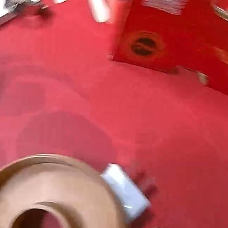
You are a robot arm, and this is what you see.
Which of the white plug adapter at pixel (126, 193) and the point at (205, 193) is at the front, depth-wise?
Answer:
The closer one is the white plug adapter at pixel (126, 193).
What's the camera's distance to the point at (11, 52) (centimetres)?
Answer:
I'd estimate 15.3 centimetres.
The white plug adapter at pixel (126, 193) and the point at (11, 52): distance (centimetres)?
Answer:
Roughly 13.2 centimetres in a straight line.
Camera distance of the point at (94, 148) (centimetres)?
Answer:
13.1 centimetres from the camera.
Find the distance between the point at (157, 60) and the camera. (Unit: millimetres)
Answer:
166 millimetres, roughly.
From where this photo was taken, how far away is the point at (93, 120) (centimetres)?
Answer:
Roughly 14.0 centimetres.
